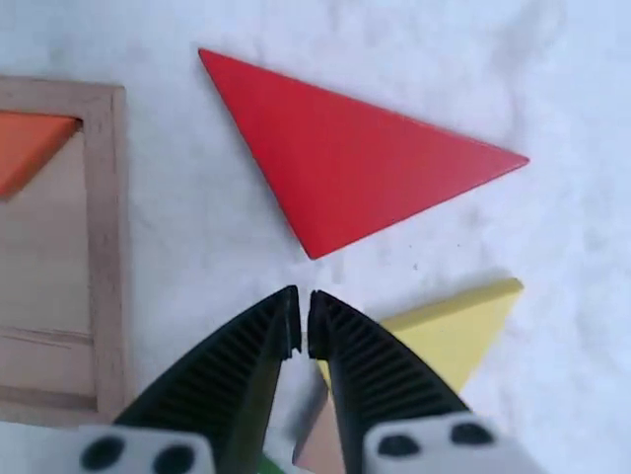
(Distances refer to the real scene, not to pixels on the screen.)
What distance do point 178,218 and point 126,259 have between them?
0.88 inches

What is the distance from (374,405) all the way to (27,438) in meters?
0.161

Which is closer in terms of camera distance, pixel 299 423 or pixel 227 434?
pixel 227 434

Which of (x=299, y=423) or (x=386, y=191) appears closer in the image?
(x=386, y=191)

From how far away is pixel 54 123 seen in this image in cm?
12.5

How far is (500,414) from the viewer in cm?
15.4

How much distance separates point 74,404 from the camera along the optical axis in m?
0.157

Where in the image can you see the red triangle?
(355, 159)

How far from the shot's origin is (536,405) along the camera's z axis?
0.152 meters

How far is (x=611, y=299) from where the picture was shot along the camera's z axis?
0.455ft

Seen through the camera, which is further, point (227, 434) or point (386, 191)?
point (386, 191)

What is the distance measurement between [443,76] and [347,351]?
78 millimetres

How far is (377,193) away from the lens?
125 millimetres

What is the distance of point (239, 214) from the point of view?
0.139 metres

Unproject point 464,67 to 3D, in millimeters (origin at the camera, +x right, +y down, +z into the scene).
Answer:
(38, -46, 121)

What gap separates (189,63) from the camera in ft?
0.414

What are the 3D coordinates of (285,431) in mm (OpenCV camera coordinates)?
(-15, 71, 163)
